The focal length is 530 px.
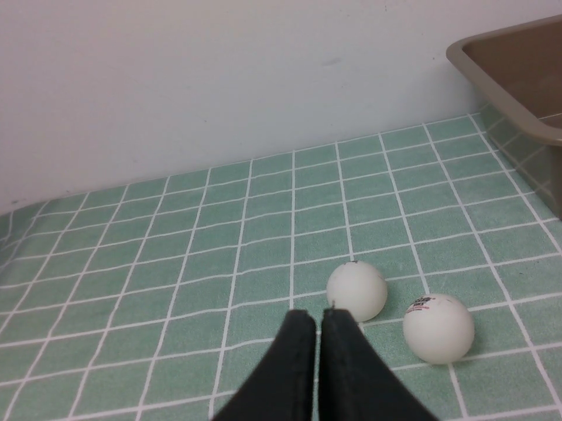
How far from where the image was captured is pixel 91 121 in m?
0.537

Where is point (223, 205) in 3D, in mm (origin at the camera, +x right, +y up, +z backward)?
(-53, 5, -494)

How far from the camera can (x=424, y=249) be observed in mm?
383

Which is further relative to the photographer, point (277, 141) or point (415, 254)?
point (277, 141)

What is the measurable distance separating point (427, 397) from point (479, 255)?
12.5cm

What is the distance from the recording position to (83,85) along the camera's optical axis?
20.33 inches

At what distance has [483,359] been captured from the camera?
293mm

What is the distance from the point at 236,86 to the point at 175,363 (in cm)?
28.5

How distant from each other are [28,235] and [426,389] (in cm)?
40.6

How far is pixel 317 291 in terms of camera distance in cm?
37.0

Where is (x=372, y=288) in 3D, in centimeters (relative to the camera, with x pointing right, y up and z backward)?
(5.7, -4.9, -32.6)

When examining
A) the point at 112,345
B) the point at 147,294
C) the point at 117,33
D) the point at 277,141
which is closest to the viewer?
the point at 112,345

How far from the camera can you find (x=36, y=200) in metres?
0.584

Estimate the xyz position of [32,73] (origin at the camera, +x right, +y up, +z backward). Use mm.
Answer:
(-232, 128, -510)

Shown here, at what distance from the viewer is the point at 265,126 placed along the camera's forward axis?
544 mm

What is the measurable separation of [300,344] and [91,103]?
487 mm

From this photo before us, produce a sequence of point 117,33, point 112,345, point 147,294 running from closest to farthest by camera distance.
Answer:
point 112,345
point 147,294
point 117,33

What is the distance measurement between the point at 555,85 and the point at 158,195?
0.394 m

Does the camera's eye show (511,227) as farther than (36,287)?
No

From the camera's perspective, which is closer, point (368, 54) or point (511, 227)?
point (511, 227)

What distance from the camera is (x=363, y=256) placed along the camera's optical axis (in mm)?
391

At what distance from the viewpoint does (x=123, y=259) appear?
45.3 centimetres

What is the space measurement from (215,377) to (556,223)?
0.861ft
